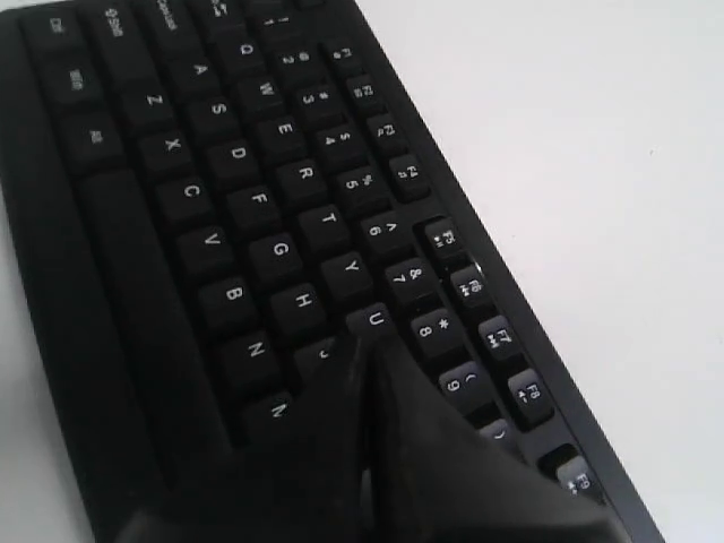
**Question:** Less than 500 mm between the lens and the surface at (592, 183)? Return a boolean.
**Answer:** true

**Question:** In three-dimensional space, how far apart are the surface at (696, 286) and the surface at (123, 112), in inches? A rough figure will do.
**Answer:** about 10 in

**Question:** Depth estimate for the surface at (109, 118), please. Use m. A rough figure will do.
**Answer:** about 0.19 m

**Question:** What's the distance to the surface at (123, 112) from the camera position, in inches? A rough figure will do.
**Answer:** about 7 in

